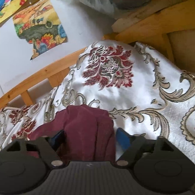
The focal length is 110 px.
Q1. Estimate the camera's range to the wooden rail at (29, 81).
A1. Roughly 49.1 centimetres.

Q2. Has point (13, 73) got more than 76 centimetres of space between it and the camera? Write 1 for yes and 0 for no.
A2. 0

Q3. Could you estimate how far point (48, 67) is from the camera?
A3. Roughly 48.8 centimetres.

